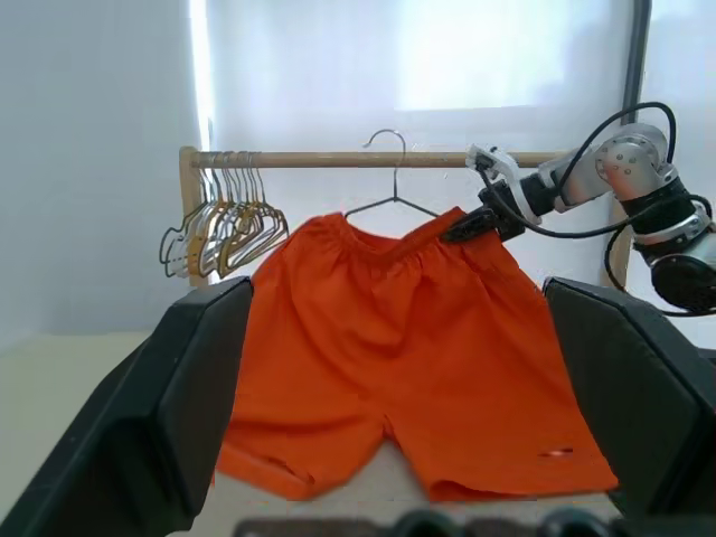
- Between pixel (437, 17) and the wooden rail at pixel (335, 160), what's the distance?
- I'd say 45.9 cm.
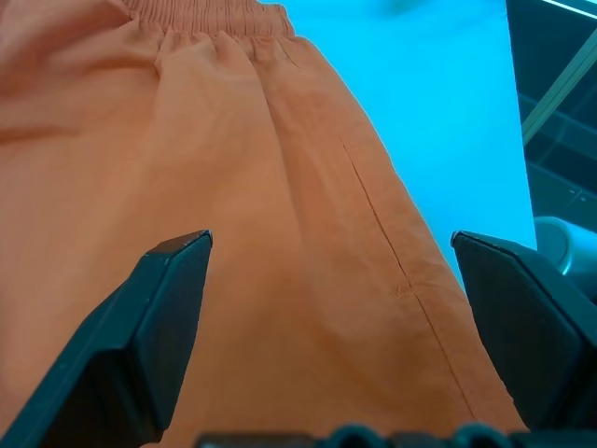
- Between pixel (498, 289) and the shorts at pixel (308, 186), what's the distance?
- I'd say 9.0 cm.
